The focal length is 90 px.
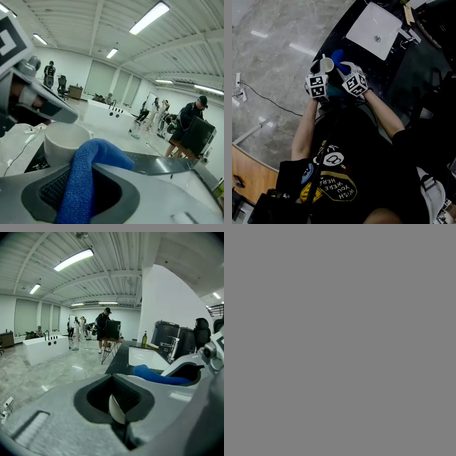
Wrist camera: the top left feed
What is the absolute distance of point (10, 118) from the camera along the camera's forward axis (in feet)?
0.225

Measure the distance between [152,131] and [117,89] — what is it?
302.2 cm

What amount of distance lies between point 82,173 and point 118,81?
5606 millimetres

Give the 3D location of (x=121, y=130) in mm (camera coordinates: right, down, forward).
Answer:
(304, 560, 2798)

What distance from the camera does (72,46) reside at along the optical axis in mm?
3691

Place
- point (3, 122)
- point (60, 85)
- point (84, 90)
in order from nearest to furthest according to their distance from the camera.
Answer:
point (3, 122)
point (60, 85)
point (84, 90)

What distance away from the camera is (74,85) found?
4684 mm

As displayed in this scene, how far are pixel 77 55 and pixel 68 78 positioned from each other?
138.4 centimetres

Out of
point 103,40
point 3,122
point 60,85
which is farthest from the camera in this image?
point 60,85

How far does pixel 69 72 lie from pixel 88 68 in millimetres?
1089

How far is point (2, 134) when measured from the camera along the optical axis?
2.51 inches

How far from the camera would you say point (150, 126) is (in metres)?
4.422

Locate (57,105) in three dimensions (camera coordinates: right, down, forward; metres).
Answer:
(-0.075, -0.011, 0.108)

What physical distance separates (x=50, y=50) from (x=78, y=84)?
2650 mm

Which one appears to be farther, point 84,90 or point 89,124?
point 84,90

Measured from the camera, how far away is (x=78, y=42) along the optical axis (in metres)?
3.240

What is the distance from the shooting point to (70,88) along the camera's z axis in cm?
449.0

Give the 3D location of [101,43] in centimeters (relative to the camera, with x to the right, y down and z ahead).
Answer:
(-27.5, -284.2, 320.9)

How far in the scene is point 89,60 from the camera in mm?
4497

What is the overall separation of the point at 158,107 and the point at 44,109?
4.637m

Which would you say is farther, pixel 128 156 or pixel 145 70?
pixel 145 70

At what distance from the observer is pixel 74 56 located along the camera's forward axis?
421.1 centimetres

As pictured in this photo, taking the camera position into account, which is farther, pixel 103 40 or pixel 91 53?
pixel 91 53
